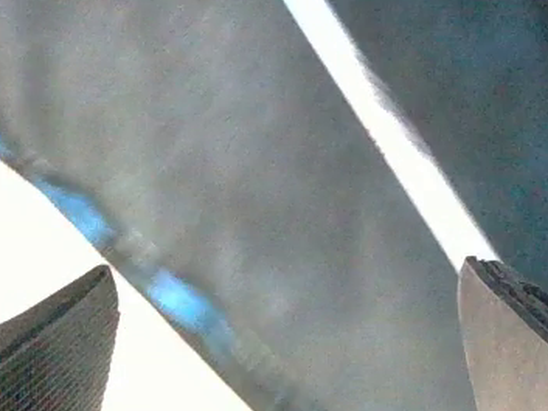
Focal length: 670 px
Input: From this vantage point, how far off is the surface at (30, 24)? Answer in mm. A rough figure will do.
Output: roughly 223 mm
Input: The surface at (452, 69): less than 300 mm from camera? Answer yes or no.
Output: yes
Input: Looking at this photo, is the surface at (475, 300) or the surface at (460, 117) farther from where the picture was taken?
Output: the surface at (460, 117)
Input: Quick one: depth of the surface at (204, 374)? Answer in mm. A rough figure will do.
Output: roughly 259 mm
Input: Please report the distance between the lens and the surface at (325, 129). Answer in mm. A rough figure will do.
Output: roughly 228 mm
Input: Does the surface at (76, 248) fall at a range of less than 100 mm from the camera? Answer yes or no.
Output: no
